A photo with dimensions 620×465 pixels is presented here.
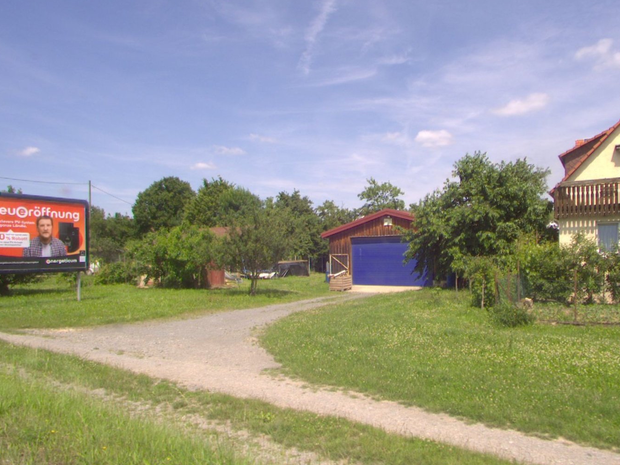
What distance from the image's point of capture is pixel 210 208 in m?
58.3

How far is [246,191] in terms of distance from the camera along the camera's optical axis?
59.0m

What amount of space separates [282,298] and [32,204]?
35.7ft

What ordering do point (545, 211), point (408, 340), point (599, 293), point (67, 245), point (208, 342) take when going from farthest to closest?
point (545, 211) → point (67, 245) → point (599, 293) → point (208, 342) → point (408, 340)

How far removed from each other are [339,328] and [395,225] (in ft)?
47.1

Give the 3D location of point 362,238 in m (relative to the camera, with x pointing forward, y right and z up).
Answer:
(31.38, 3.70, -0.42)

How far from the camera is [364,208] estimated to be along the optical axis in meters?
63.2

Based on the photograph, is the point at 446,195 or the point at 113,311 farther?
the point at 446,195

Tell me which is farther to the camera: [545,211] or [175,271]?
[175,271]

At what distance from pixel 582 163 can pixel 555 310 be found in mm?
7961

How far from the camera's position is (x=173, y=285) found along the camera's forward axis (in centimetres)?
2574

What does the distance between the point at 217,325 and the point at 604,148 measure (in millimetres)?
16818

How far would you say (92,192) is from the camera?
62.7 metres

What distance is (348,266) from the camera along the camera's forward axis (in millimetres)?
31669

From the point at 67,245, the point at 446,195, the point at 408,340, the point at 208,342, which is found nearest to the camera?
the point at 408,340

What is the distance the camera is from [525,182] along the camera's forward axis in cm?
2155

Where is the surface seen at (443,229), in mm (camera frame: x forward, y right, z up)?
(22460, 6738, 152)

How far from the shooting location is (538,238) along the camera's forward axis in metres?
18.9

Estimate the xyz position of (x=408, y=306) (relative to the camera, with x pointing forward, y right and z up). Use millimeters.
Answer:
(15393, 3427, -2450)

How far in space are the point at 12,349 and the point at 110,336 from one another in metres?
2.62

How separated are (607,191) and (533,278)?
4215 millimetres

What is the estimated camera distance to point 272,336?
10.5m

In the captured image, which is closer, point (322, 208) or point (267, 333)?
point (267, 333)
